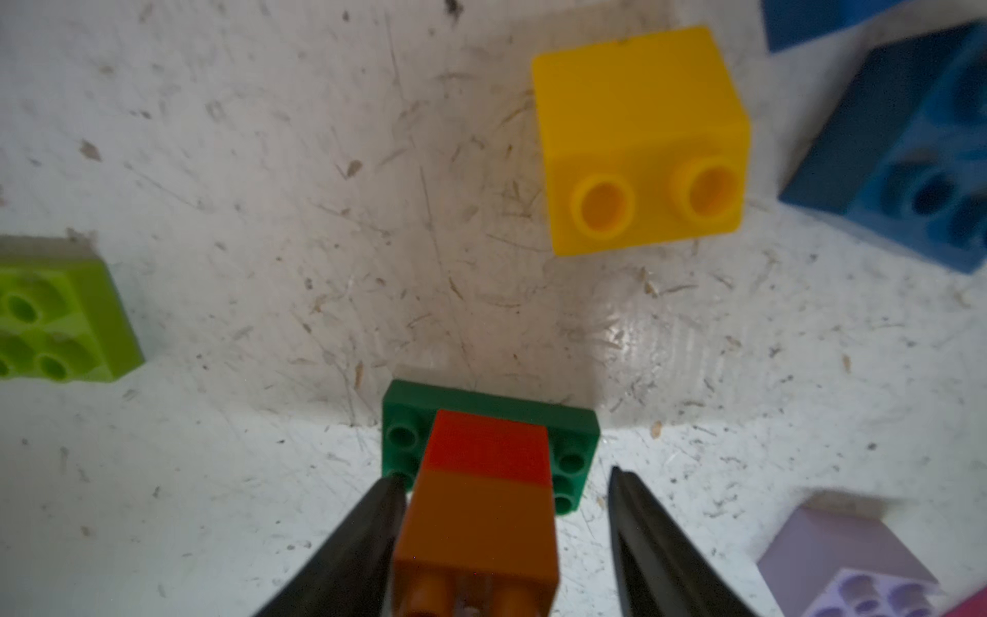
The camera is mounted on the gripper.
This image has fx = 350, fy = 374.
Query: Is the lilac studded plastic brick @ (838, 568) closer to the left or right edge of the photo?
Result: Right.
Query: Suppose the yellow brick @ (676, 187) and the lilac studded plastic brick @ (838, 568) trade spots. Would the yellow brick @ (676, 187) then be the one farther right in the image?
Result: Yes.
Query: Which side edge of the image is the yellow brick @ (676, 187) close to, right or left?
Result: Right.
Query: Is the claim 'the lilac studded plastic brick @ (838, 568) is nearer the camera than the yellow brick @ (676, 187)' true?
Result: No.
